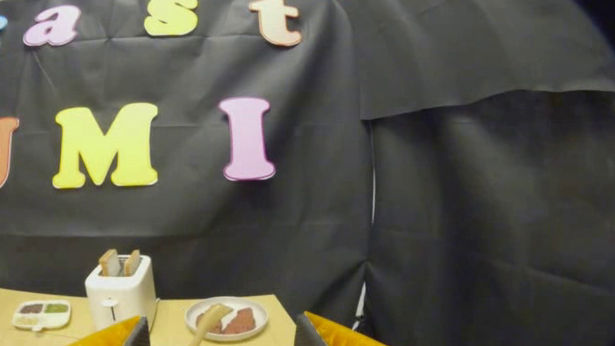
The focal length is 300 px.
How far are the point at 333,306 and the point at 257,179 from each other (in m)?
0.623

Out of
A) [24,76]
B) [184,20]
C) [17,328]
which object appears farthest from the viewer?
[184,20]

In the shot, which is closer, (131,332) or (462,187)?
(131,332)

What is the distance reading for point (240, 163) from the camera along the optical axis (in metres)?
0.925

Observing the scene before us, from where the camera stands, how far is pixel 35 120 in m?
0.643

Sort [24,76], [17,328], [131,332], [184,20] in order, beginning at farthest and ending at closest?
[184,20], [24,76], [17,328], [131,332]

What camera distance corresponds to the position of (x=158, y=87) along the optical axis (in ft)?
2.882

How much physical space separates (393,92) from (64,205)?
1199mm

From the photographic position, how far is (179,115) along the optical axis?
35.13 inches

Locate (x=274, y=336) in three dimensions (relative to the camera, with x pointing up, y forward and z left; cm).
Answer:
(-41.3, 56.3, 4.9)

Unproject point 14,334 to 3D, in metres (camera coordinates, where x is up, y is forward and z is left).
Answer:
(-0.402, 0.293, 0.613)

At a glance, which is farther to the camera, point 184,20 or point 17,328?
point 184,20

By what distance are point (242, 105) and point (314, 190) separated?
1.357ft

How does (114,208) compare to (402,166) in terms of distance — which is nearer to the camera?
(114,208)

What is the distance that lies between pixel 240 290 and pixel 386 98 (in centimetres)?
91.5

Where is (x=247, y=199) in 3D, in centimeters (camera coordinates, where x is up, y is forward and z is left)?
(-9.9, 92.9, 19.4)

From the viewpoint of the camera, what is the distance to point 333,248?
1.033 m

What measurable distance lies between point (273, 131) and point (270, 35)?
468mm

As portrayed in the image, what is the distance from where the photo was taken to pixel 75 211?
70.2 cm

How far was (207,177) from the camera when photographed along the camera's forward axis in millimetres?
884

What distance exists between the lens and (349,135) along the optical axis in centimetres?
108.4

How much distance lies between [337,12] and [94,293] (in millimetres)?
1489

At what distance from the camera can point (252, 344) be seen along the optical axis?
0.519 metres
